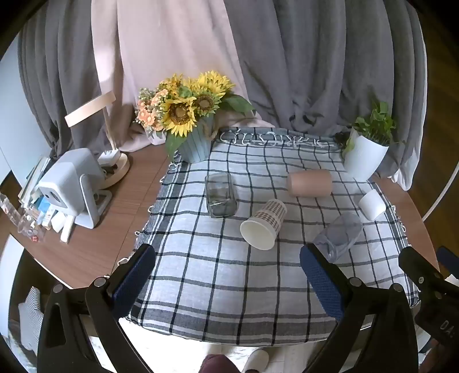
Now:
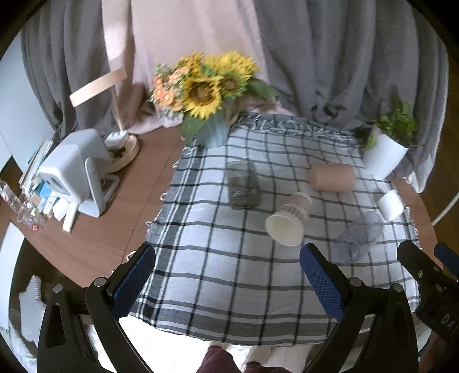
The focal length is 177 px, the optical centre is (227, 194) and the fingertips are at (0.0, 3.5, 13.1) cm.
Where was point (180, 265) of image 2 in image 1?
[164, 269]
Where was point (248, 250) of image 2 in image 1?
[226, 254]
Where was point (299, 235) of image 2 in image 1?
[272, 239]
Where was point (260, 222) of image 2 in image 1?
[237, 229]
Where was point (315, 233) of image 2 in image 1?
[291, 236]
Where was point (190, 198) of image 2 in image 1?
[174, 210]
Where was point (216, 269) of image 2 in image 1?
[196, 272]
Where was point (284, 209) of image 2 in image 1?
[256, 215]
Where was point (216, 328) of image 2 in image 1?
[197, 327]
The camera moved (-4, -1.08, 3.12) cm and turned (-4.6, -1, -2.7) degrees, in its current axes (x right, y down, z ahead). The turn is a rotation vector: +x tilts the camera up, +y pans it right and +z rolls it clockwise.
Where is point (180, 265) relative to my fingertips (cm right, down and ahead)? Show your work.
Same point in image 1: (164, 269)
Lens distortion: too large to triangulate
Depth: about 29.2 cm
Right of the camera: about -8.4 cm
Down from the camera: about 12.6 cm
Offset = (right, down, depth) - fingertips = (-8.4, 12.6, 29.2) - (0.0, 3.5, 13.1) = (-8.4, 9.1, 16.1) cm
Between the fingers? no
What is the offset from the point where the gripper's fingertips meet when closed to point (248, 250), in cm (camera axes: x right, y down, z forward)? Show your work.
Same point in image 1: (226, 254)
Lens distortion: too large to triangulate
Depth: about 30.9 cm
Right of the camera: about 3.9 cm
Down from the camera: about 10.0 cm
Offset = (right, down, depth) - fingertips = (3.9, 10.0, 30.9) - (0.0, 3.5, 13.1) = (3.9, 6.5, 17.8) cm
Between the fingers? no
